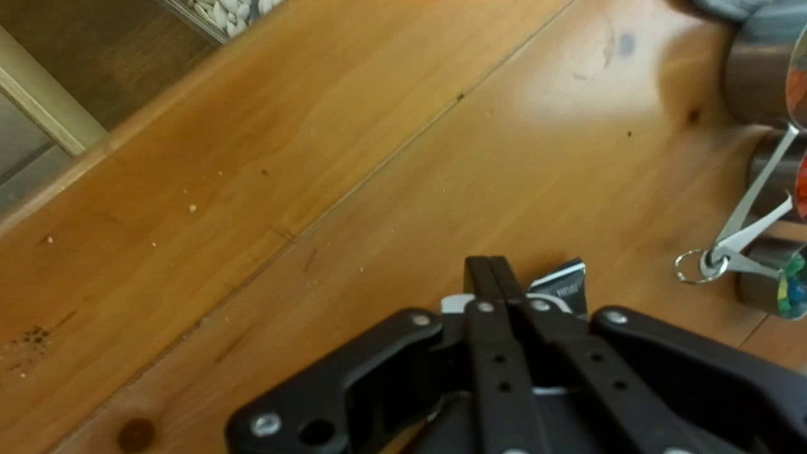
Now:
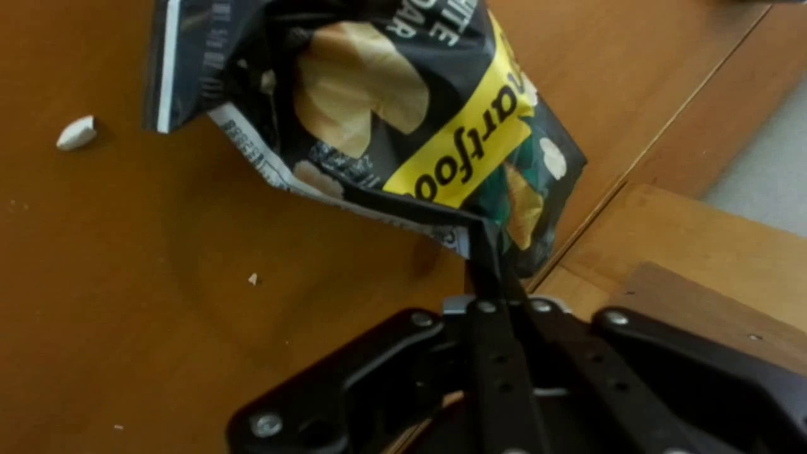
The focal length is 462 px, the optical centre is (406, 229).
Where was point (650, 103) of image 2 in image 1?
hidden
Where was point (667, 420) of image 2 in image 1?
on the gripper
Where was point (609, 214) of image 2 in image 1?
out of view
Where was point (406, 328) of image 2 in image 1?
on the gripper
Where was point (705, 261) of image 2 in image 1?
out of view
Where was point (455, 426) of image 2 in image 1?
on the gripper
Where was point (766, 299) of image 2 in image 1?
out of view
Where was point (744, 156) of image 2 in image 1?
hidden
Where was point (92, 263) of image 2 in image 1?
out of view
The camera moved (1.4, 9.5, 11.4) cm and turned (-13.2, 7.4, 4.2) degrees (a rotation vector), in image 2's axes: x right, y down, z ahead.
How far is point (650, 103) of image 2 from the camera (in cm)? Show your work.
Same point in image 1: hidden, so can't triangulate
Depth ≈ 28.1 cm
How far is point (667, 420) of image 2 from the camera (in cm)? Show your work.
Same point in image 1: it moves with the camera, so can't triangulate
Depth ≈ 7.7 cm
